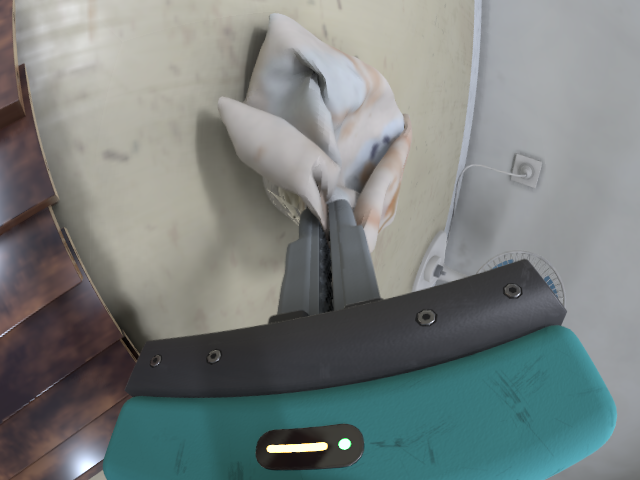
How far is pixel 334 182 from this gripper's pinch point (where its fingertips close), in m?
0.03

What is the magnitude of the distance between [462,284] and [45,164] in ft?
0.46

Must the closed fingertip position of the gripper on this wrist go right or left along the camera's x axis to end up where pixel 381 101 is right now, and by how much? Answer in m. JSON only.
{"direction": "right", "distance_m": 0.040}

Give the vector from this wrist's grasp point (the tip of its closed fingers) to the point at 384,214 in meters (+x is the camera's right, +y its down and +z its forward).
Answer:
(0.045, -0.009, 0.068)

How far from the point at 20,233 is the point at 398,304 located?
0.14 m

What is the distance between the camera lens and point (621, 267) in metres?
0.55

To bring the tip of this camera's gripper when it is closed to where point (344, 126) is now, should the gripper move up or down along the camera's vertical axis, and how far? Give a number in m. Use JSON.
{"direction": "up", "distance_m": 0.062}

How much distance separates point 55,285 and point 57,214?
0.137 feet

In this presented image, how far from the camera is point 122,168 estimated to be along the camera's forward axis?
0.12 meters

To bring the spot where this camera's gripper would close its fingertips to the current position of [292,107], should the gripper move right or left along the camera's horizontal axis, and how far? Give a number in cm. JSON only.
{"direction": "left", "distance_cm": 2.0}

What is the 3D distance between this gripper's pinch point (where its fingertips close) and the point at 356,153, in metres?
0.08

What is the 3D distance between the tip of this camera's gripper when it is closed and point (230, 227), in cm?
8.2

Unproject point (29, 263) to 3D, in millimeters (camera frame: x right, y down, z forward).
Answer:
(-117, 9, 76)

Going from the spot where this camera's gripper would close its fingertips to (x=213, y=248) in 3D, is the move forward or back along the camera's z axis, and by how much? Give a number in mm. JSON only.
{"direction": "forward", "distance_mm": 41}

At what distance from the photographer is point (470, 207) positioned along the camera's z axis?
33.90 inches

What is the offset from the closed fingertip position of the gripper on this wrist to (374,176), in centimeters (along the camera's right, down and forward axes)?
(3.2, -3.2, 3.7)

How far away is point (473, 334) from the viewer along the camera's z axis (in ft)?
0.16

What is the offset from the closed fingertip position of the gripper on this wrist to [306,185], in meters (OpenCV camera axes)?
(-0.010, -0.011, -0.036)

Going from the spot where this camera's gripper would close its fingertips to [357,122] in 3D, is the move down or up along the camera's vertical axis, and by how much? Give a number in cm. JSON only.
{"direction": "up", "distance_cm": 7.0}

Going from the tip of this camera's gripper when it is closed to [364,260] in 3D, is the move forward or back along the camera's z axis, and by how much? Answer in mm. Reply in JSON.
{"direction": "back", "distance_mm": 53}
